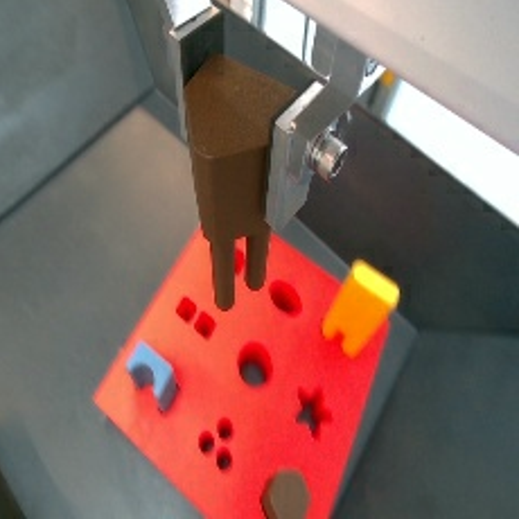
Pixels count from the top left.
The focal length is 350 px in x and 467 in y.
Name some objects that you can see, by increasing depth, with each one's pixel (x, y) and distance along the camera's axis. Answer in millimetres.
1. yellow plastic block: [366, 298]; 306 mm
2. blue arch block: [145, 366]; 319 mm
3. red board with holes: [262, 391]; 357 mm

